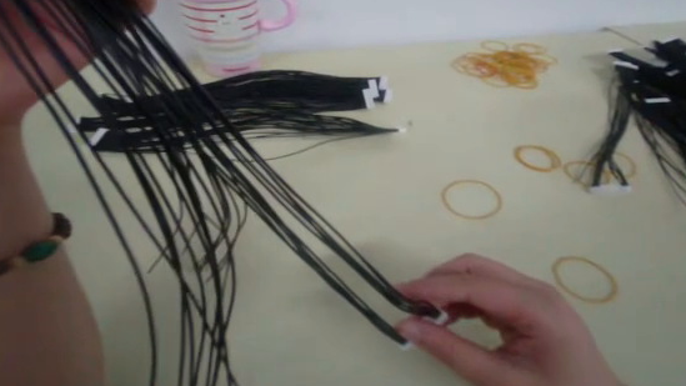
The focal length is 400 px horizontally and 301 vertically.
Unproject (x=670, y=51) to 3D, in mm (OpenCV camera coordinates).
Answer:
(463, -261, 492)

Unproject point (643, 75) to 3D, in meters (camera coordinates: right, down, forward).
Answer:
(0.410, -0.210, 0.488)

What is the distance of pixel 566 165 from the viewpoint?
0.393 meters

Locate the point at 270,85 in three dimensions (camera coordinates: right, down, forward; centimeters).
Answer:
(-8.8, -17.5, 45.8)

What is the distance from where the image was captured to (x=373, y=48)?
550 mm

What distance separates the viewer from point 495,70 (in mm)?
515

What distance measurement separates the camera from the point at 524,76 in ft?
1.662

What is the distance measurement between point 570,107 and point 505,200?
0.727ft

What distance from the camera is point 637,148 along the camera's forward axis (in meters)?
0.411

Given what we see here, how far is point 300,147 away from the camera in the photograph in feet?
1.262

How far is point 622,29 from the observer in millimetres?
638

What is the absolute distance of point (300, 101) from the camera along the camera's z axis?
441 mm

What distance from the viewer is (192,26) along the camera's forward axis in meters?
0.409
